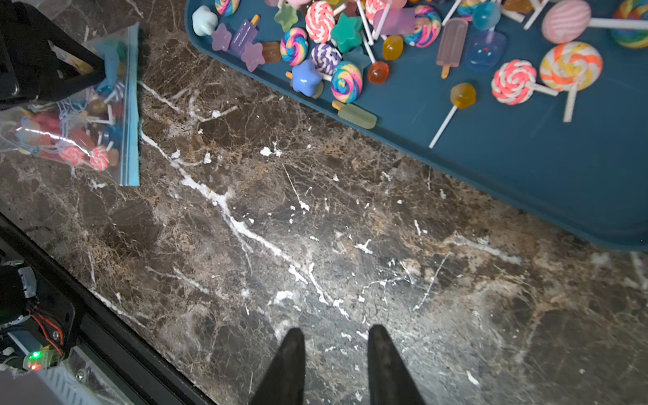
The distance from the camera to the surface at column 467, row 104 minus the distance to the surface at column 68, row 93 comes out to -74 mm.
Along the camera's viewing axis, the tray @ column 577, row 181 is 151 mm out.
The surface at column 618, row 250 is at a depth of 140 mm.
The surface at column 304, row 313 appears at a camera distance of 225 mm.
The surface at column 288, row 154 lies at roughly 225 mm from the camera.
